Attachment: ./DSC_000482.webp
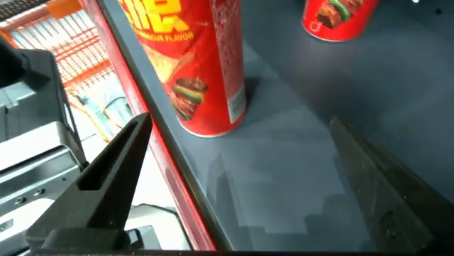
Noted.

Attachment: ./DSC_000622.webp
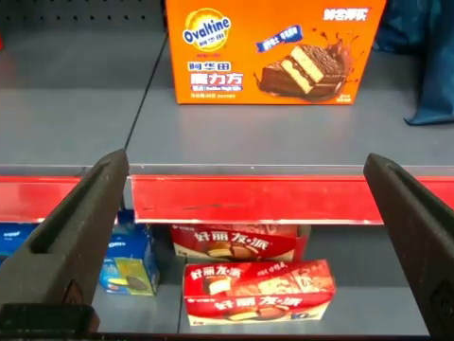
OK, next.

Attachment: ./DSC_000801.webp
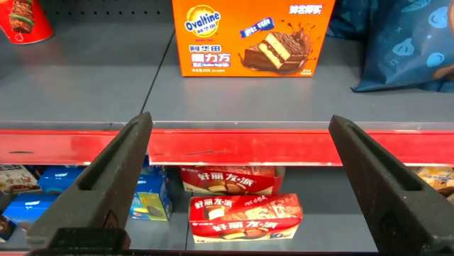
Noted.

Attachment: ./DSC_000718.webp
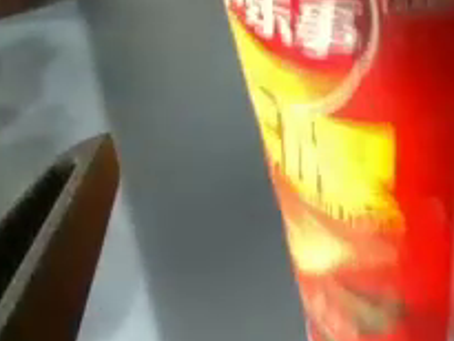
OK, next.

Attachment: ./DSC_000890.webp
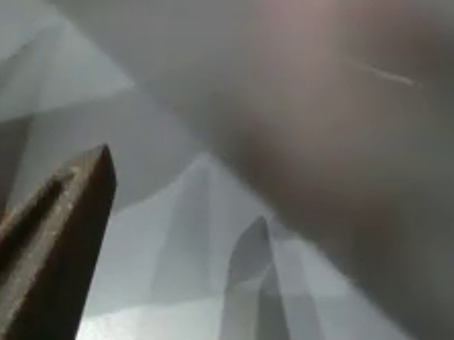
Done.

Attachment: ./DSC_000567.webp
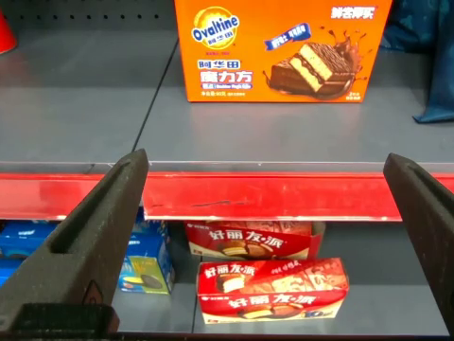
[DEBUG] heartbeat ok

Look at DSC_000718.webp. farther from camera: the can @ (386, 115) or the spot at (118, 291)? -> the spot at (118, 291)
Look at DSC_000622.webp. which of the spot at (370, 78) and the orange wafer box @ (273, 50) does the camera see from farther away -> the spot at (370, 78)
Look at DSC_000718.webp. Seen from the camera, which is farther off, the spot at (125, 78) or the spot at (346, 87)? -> the spot at (125, 78)
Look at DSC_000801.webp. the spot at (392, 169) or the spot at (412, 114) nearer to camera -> the spot at (392, 169)
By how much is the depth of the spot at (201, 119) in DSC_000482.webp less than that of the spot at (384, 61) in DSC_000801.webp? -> 3.2 inches
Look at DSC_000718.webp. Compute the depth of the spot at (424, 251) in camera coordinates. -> about 6.6 inches
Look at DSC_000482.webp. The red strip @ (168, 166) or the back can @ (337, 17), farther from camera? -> the back can
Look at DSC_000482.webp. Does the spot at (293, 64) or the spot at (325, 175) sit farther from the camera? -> the spot at (293, 64)
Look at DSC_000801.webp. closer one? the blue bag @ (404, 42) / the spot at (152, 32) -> the blue bag @ (404, 42)
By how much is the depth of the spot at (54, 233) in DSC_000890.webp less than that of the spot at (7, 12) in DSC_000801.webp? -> 9.9 inches
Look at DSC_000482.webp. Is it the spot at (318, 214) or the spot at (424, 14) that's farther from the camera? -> the spot at (424, 14)
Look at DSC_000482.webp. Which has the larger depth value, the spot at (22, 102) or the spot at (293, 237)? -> the spot at (22, 102)
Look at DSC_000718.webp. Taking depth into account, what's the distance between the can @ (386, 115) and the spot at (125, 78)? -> about 10.5 inches
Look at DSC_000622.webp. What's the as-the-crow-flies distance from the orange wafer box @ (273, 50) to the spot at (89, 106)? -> about 7.4 inches
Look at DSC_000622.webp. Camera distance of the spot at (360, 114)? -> about 11.5 inches
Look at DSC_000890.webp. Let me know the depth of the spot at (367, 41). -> about 9.3 inches
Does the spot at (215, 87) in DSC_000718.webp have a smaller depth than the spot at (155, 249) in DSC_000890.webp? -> no
